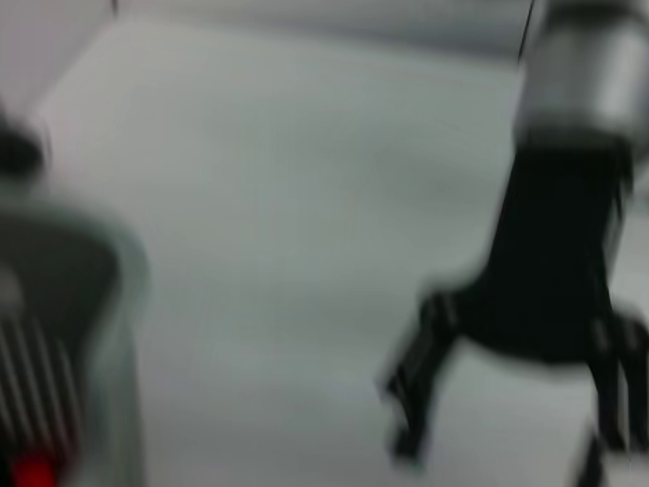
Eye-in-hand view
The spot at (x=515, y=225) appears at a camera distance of 33 centimetres.
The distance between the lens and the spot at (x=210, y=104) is 71 centimetres.
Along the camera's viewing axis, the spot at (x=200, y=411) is 48 centimetres out.
